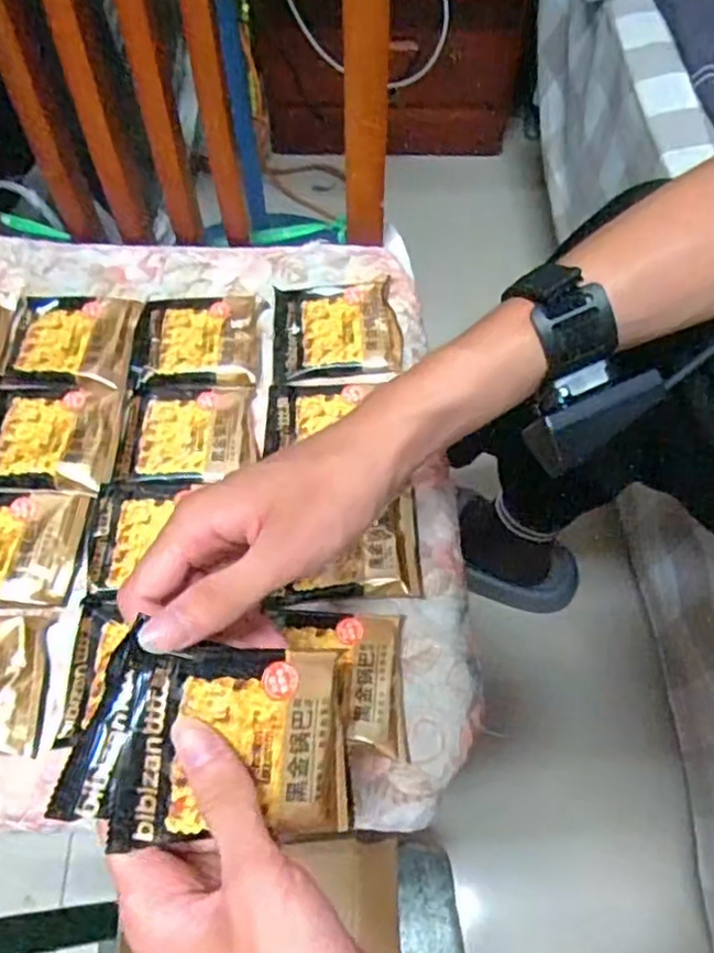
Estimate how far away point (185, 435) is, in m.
0.452
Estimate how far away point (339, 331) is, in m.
0.492
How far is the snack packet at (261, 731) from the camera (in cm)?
28.4
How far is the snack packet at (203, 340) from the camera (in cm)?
49.6
